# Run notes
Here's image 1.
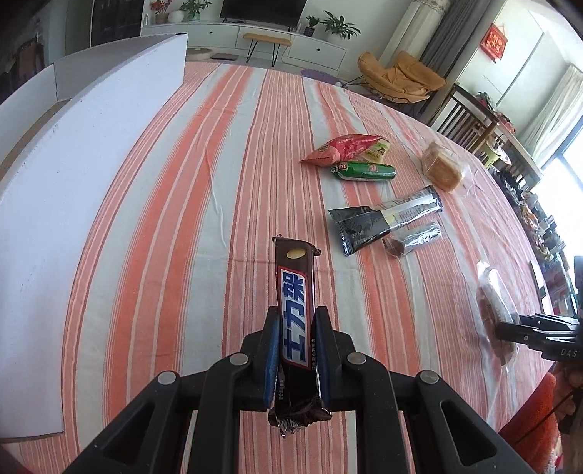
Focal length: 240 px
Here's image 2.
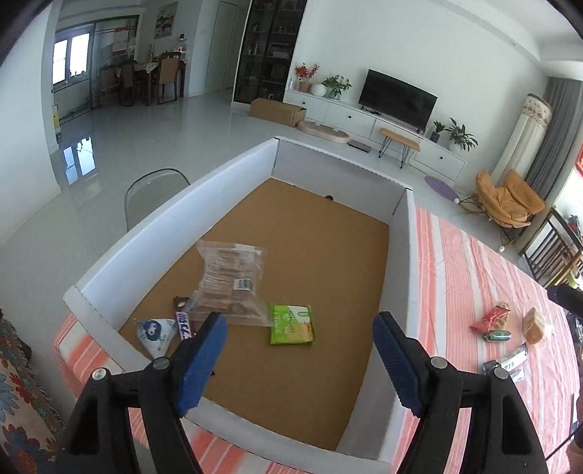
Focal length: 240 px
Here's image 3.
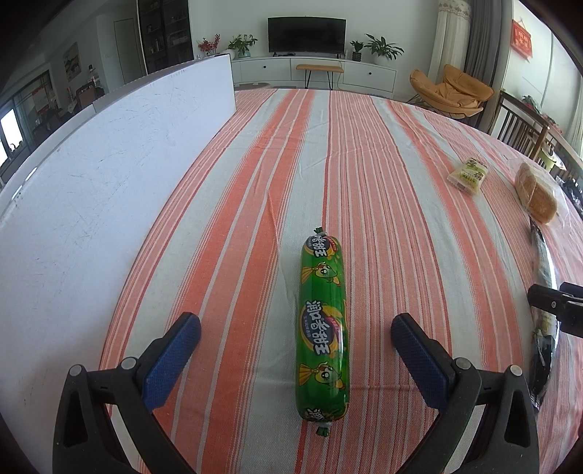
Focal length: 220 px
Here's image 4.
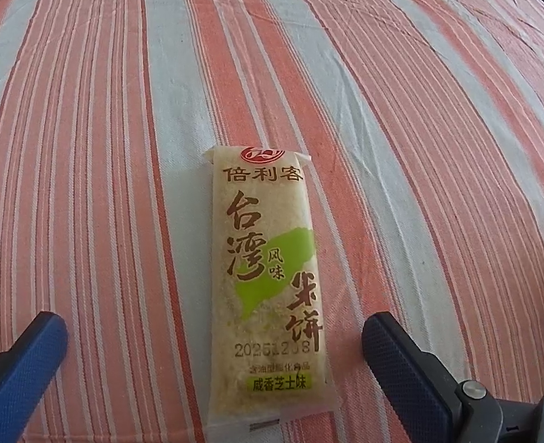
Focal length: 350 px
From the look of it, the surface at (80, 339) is 10.1 cm from the camera.
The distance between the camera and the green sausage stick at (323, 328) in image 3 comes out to 8.9 cm.
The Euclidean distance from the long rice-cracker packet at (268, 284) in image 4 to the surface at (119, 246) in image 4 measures 5.6 cm.
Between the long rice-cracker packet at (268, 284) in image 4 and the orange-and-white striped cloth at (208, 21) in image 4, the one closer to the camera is the long rice-cracker packet.
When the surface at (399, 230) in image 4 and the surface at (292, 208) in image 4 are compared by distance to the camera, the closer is the surface at (292, 208) in image 4.
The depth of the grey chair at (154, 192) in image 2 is 61.7 cm.
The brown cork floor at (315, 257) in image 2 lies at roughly 34.5 cm from the camera.
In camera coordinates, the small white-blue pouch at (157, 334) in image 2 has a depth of 19.6 cm.
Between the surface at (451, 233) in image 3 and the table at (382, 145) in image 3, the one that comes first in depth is the surface at (451, 233) in image 3.
